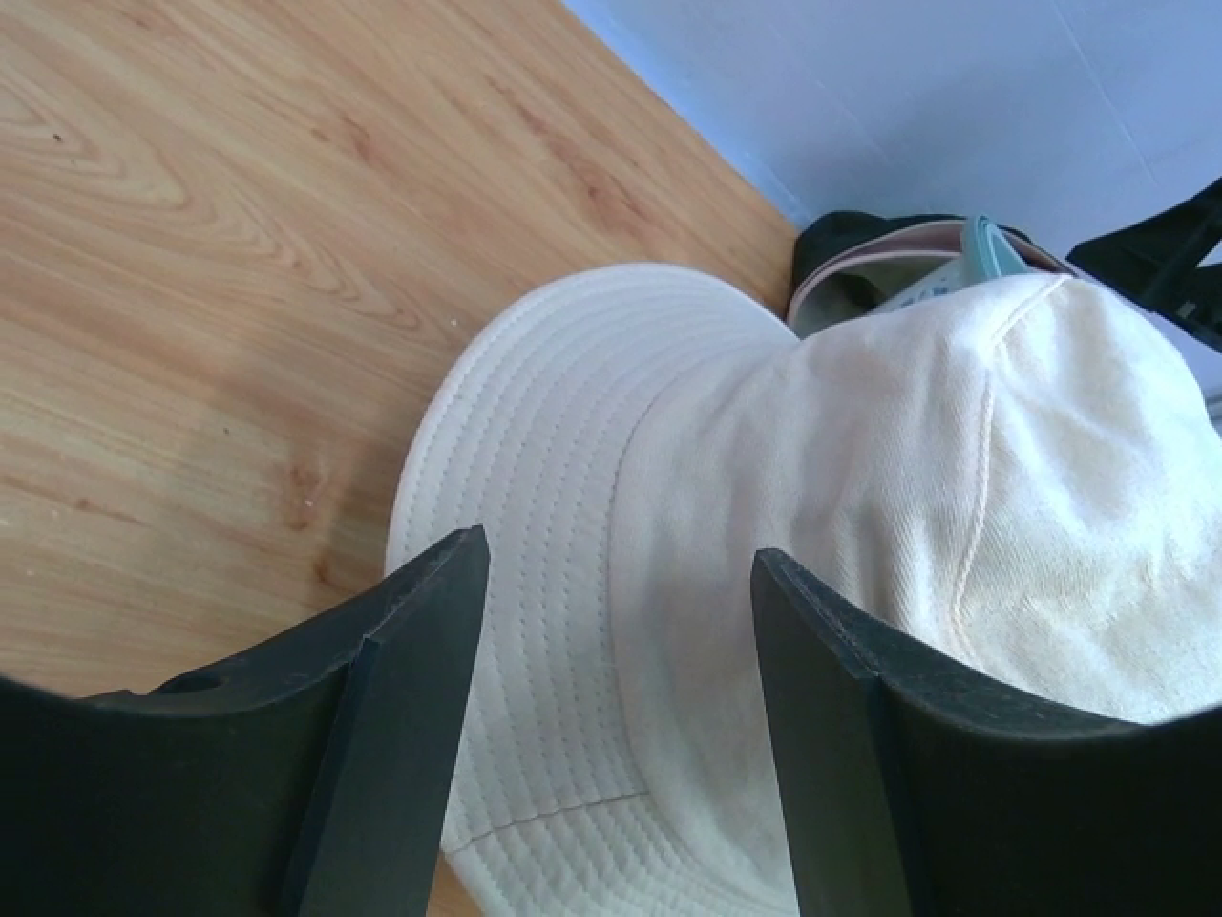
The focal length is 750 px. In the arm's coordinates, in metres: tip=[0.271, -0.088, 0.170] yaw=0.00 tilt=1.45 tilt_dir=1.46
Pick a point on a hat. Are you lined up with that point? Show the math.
Hat: pixel (986, 459)
Going straight down, the gripper lands at: (495, 611)
Gap right in the picture ~ 0.039 m
Gap up in the picture ~ 0.013 m
Picture right, in the arm's axes = (cos(yaw), sin(yaw)) = (cos(0.00), sin(0.00)) = (1.000, 0.000)
Picture up, in the arm's axes = (-sin(yaw), cos(yaw)) = (0.000, 1.000)
Move = gap right * picture right + gap up * picture up = 0.039 * (1.000, 0.000) + 0.013 * (0.000, 1.000) = (0.039, 0.013) m
Target = tip + move = (0.271, -0.088) + (0.039, 0.013) = (0.310, -0.075) m
Distance to move = sqrt(0.039**2 + 0.013**2) = 0.041 m
Lined up (within 0.02 m)? 0.041 >= 0.02, so no
